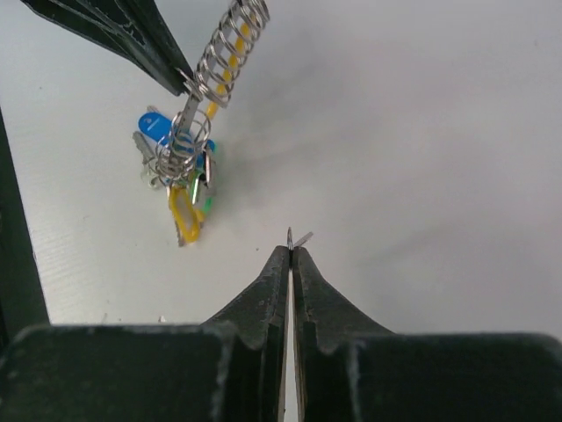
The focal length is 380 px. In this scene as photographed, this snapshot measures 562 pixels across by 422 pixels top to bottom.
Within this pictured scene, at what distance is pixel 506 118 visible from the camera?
369 millimetres

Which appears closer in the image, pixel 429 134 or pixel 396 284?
pixel 396 284

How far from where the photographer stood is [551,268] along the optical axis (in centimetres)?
32.6

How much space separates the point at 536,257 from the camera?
1.074 ft

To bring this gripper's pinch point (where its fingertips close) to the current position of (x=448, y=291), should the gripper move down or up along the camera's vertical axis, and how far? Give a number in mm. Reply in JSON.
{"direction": "down", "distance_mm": 50}

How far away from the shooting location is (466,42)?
39.2 centimetres

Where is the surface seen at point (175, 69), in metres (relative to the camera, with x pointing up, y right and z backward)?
(0.068, -0.051, -0.183)

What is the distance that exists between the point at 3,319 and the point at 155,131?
0.171 meters

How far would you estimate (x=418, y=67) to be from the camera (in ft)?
1.224

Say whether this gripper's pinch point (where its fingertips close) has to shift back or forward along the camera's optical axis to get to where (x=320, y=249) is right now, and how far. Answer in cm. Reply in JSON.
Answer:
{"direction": "forward", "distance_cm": 15.5}

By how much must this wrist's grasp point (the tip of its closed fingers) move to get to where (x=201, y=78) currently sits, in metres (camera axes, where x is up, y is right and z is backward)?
(0.083, -0.043, -0.040)

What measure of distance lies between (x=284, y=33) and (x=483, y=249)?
0.271 meters

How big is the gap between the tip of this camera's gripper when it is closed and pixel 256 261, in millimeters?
149

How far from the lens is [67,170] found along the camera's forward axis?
0.297 metres

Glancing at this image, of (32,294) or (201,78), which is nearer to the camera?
(201,78)

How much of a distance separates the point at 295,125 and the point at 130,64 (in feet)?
0.498

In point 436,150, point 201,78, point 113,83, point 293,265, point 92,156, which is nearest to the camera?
point 293,265

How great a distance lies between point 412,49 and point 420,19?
43 mm

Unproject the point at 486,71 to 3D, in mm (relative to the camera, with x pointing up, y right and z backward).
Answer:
(145, 214, -383)

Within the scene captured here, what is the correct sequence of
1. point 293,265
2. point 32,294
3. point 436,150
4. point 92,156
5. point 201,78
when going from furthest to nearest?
point 436,150 > point 92,156 > point 32,294 > point 201,78 > point 293,265

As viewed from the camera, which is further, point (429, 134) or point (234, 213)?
point (429, 134)

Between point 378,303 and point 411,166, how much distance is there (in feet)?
0.418

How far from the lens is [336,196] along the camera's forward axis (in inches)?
12.59

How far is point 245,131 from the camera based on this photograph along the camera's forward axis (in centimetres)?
32.7

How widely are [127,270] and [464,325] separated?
0.877 feet

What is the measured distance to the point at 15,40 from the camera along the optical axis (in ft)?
1.058

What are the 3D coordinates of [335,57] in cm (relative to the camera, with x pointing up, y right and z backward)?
(14.8, 5.3, -36.3)
